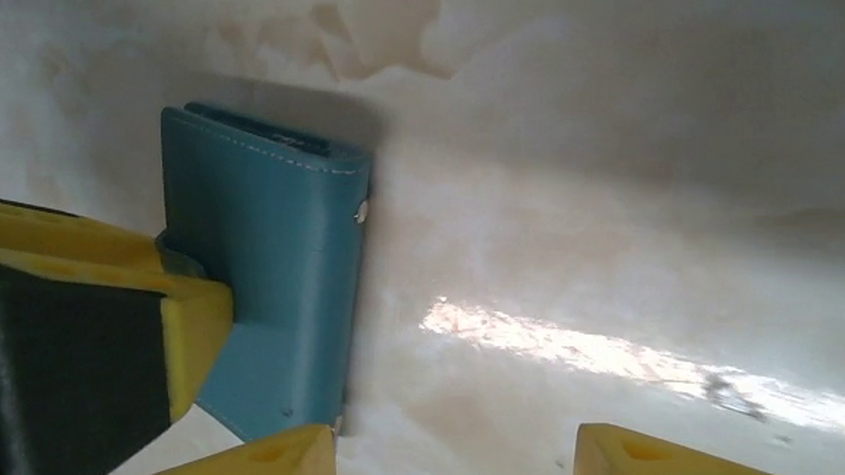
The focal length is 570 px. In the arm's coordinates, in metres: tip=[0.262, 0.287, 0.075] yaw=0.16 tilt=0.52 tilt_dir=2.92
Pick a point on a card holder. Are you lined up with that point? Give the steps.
Card holder: pixel (277, 267)
Going straight down, the gripper lands at: (567, 315)
Error right in the image ≈ -0.078 m
Error up in the image ≈ 0.008 m
Image right, in the arm's axes = (cos(yaw), sin(yaw)) = (cos(0.16), sin(0.16)) = (0.987, 0.159)
Image up, in the arm's axes = (-sin(yaw), cos(yaw)) = (-0.159, 0.987)
Move = error right · image right + error up · image up = -0.078 · (0.987, 0.159) + 0.008 · (-0.159, 0.987) = (-0.078, -0.005) m
New position = tip + move = (0.262, 0.287) + (-0.078, -0.005) = (0.184, 0.282) m
Length of the move = √((-0.078)² + (-0.005)²) = 0.078 m
Lined up (within 0.02 m)? 0.078 ≥ 0.02, so no
